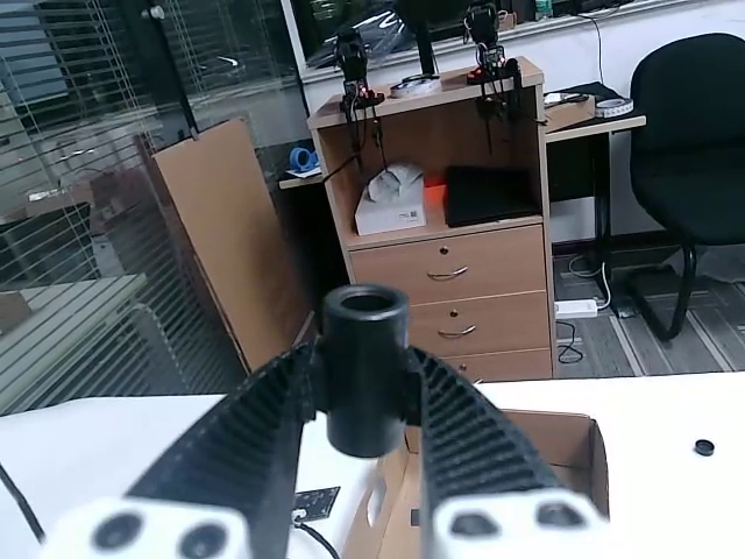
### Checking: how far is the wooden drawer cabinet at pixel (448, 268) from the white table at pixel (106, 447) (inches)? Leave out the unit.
42.8

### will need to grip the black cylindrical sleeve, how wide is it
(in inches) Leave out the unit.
0.8

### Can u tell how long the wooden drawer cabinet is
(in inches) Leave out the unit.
22.2

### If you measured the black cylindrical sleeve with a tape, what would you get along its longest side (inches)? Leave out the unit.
1.8

